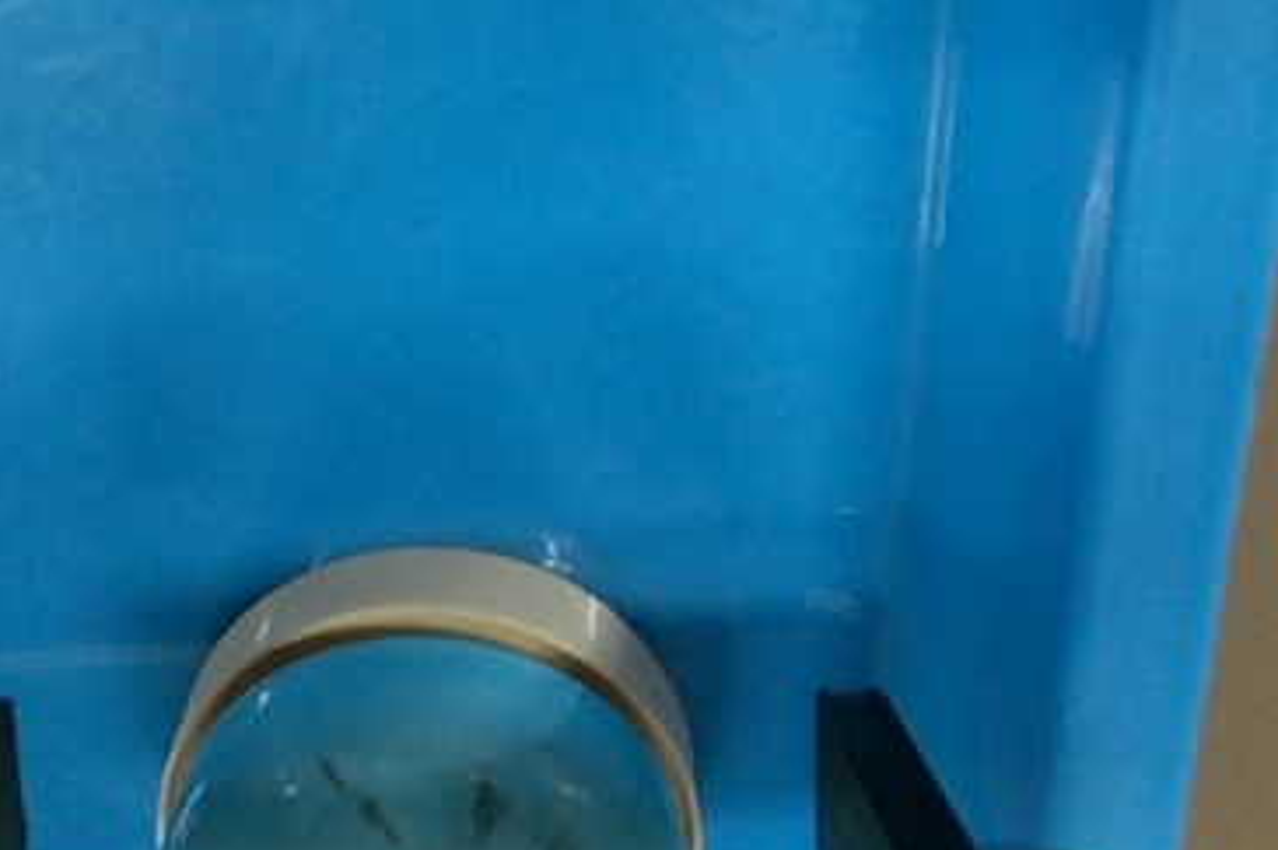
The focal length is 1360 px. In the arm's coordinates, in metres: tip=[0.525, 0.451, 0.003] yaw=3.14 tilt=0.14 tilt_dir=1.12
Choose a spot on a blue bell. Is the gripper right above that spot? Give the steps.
Blue bell: at (418, 806)
Where the gripper would land: (416, 718)
Offset right in the picture ≈ 0.003 m
Offset up in the picture ≈ 0.010 m (as if seen from straight overhead; perspective puts the point's pixel below the landing spot)
Picture right, in the arm's axes = (cos(yaw), sin(yaw)) = (cos(3.14), sin(3.14)) = (-1.000, 0.002)
Picture up, in the arm's axes = (-sin(yaw), cos(yaw)) = (-0.002, -1.000)
Move = offset right * picture right + offset up * picture up = 0.003 * (-1.000, 0.002) + 0.010 * (-0.002, -1.000) = (-0.003, -0.010) m
Goal = tip + move = (0.525, 0.451) + (-0.003, -0.010) = (0.522, 0.441) m
Distance to move = sqrt((-0.003)^2 + (-0.010)^2) = 0.010 m
Lined up (within 0.02 m)? 0.010 < 0.02, so yes
